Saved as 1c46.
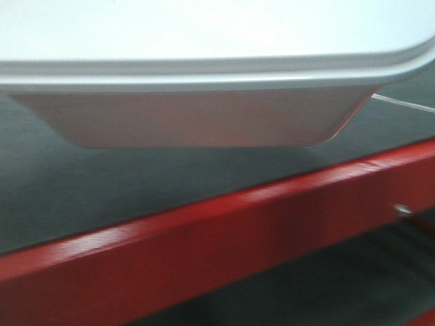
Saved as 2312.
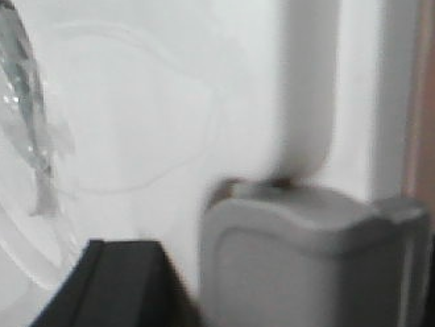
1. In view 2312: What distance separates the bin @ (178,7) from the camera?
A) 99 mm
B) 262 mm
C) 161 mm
A)
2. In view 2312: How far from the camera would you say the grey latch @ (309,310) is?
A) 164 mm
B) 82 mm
B)
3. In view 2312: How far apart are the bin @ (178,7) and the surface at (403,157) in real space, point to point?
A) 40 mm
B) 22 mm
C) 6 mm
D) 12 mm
A)
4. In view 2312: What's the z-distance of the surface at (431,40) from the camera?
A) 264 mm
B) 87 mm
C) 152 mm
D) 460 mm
B)
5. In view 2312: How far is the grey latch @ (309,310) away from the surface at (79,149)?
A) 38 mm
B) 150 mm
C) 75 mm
C)
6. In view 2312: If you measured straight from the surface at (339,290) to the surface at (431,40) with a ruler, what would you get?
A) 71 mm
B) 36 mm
B)
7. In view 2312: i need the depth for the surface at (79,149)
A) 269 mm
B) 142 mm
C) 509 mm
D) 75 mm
B)
